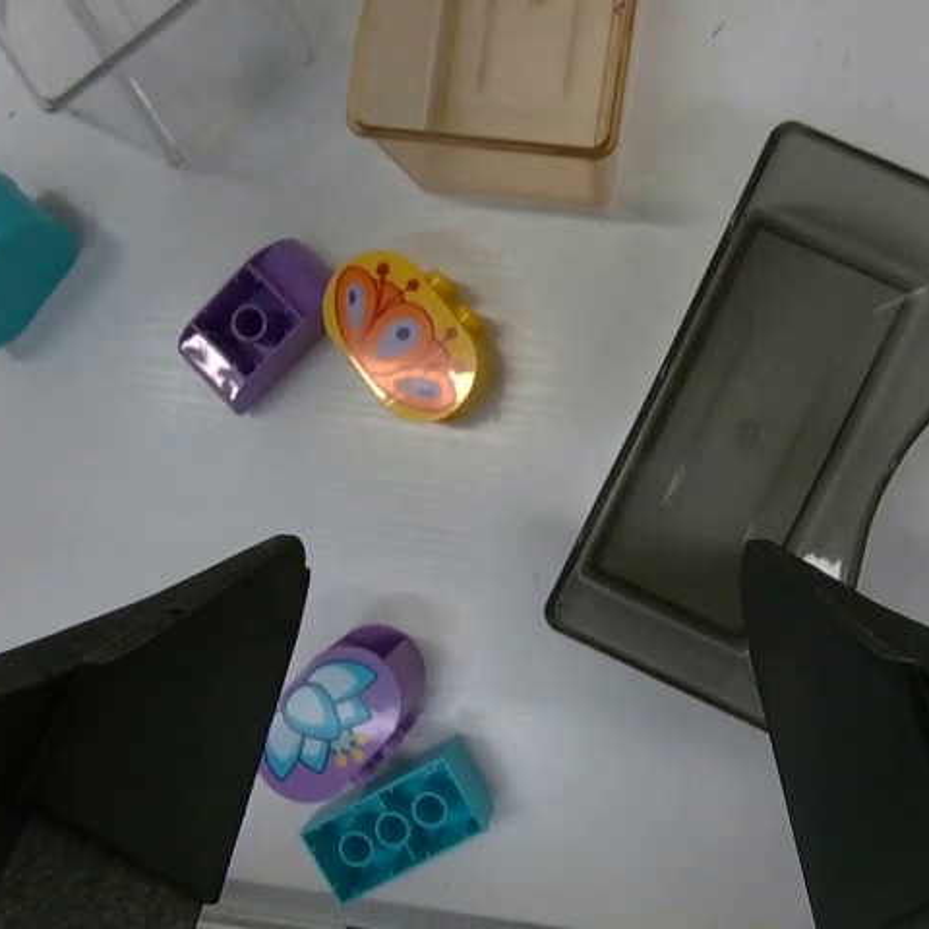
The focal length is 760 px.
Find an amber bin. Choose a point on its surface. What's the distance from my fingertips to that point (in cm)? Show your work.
Where the fingertips would meet: at (519, 556), depth: about 14.9 cm
Amber bin: at (490, 97), depth: about 28.0 cm
Ahead = object depth - fingertip depth = 28.0 - 14.9 = 13.1 cm
Right of the fingertips: about -1.6 cm
Down from the fingertips: about -15.3 cm
Total distance = sqrt(ahead^2 + right^2 + down^2) = sqrt(13.1^2 + (-1.6)^2 + (-15.3)^2) = 20.2 cm
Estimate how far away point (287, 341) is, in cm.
26.9
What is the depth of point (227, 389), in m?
0.273
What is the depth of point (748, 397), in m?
0.274
